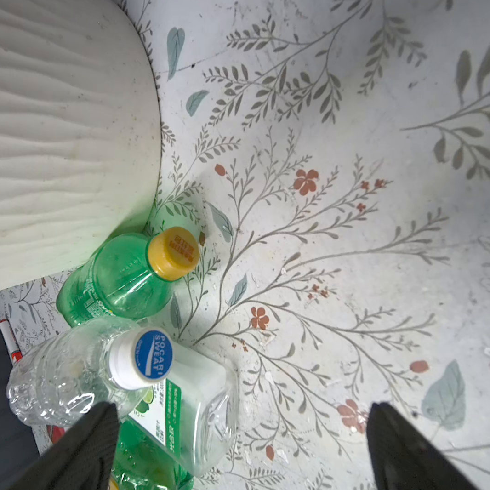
Of the two sideways gaps around the white cap at (x=140, y=357), is the gap to the left border the larger one? no
A crop window starts centred on the image; to bring it closer to the green bottle at (x=122, y=282), should it slide right or left? left
